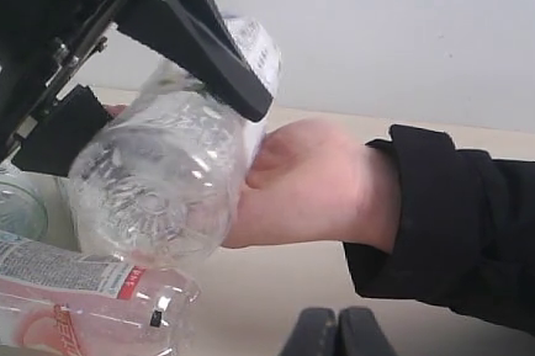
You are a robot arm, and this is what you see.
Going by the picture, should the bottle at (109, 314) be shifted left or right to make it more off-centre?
left
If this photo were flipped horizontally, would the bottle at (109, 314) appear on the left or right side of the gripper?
right
